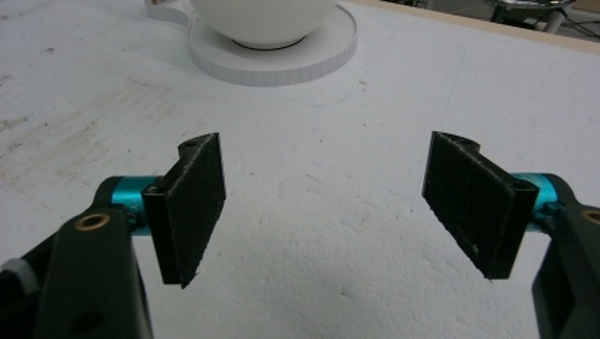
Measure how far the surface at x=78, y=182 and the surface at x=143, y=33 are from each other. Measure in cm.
20.6

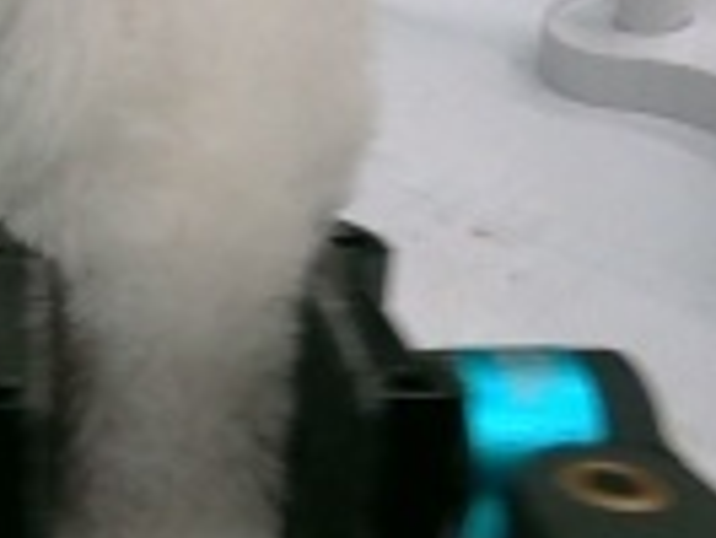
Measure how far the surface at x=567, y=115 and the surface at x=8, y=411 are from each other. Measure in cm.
29.0

